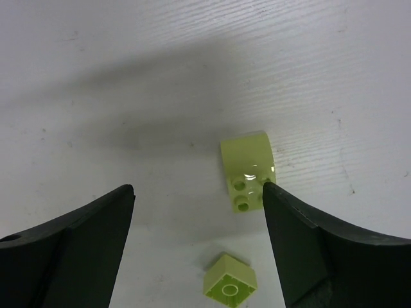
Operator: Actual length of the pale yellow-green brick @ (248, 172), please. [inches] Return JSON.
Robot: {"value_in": 1.9}
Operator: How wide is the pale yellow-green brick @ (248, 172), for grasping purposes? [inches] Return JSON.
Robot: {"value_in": 1.3}
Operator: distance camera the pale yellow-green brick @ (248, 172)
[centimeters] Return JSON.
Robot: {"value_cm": 16.4}
